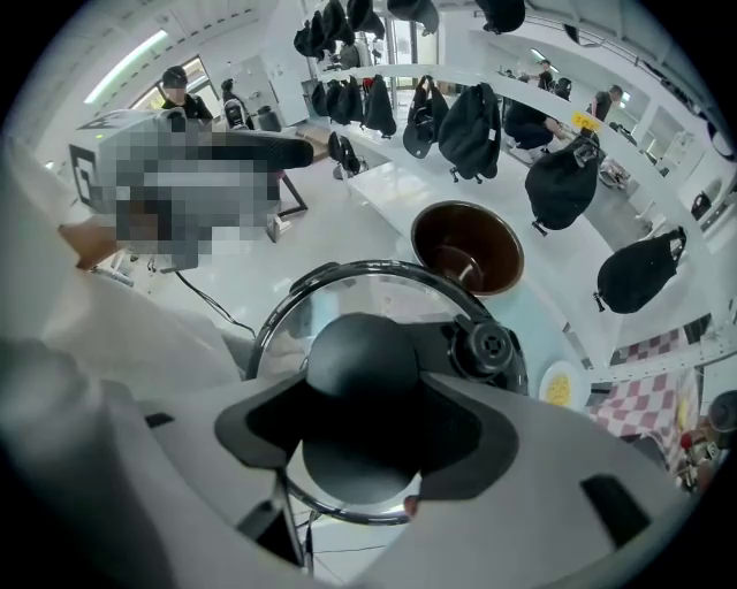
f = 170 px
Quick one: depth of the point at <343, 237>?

136.9cm

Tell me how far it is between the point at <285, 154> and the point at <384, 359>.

17.4cm

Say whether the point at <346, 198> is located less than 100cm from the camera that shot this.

nope

